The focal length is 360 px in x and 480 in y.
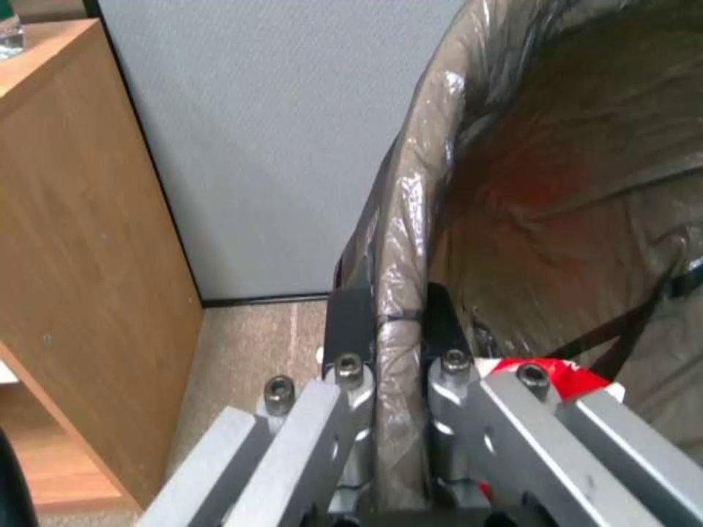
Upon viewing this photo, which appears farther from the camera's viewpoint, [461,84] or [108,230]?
[108,230]

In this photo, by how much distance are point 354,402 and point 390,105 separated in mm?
508

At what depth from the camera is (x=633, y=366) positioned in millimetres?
228

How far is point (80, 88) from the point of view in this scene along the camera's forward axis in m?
0.432

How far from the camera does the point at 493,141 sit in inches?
6.92

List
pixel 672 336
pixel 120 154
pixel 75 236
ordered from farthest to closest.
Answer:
pixel 120 154
pixel 75 236
pixel 672 336

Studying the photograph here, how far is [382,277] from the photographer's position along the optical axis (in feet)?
0.358

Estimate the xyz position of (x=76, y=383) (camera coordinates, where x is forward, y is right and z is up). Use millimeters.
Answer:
(416, -319, -105)

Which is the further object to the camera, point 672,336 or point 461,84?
point 672,336

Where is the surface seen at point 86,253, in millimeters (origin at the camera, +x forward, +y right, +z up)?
(434, -319, 9)

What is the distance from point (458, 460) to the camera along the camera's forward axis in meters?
0.099

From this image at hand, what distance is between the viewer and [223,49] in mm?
505

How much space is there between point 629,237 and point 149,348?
60.7cm

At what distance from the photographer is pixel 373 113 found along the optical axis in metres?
0.562

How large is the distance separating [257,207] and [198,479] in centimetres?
61.2

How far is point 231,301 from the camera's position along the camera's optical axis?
79.9 cm

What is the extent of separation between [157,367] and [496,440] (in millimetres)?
621

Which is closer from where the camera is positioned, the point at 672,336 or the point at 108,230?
the point at 672,336

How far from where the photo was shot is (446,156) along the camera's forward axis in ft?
0.358

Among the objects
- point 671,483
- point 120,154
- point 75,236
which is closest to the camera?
point 671,483

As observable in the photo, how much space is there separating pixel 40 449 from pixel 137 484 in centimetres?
18.5

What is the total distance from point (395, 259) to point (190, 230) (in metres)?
0.662

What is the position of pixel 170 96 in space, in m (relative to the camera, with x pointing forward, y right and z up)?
(0.543, -0.272, 0.191)
